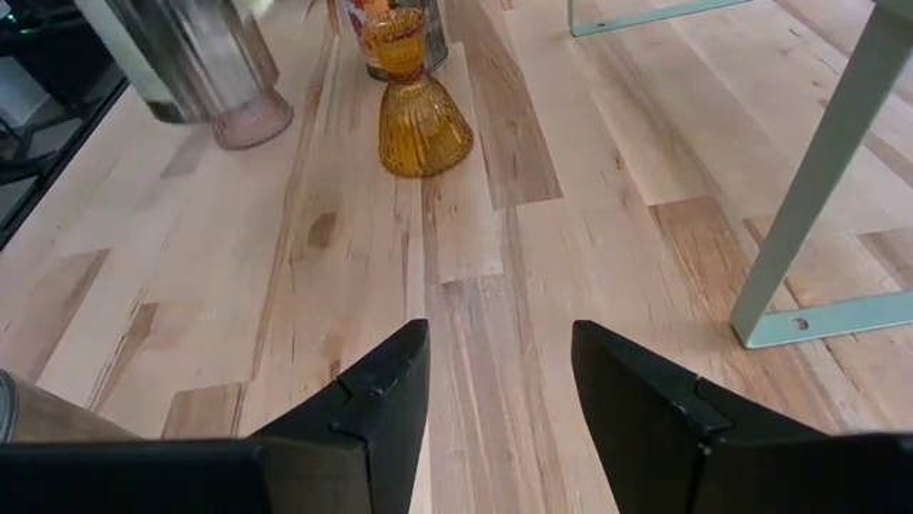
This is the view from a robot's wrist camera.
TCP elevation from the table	10.5 cm
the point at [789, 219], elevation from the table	7.3 cm
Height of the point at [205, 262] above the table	0.0 cm
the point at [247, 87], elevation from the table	7.3 cm
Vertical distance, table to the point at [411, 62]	6.8 cm
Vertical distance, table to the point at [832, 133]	10.8 cm
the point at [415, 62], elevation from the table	6.7 cm
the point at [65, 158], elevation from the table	0.0 cm
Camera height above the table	20.2 cm
